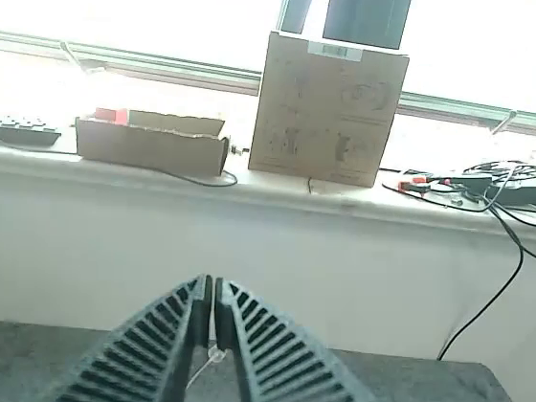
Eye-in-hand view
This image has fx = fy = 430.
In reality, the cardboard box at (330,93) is 0.17 m wide.
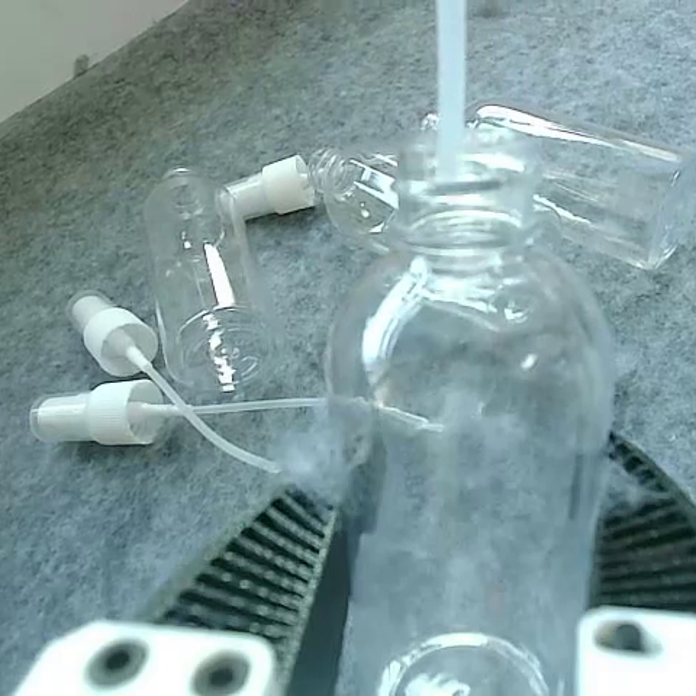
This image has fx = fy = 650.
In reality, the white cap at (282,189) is 0.02 m wide.
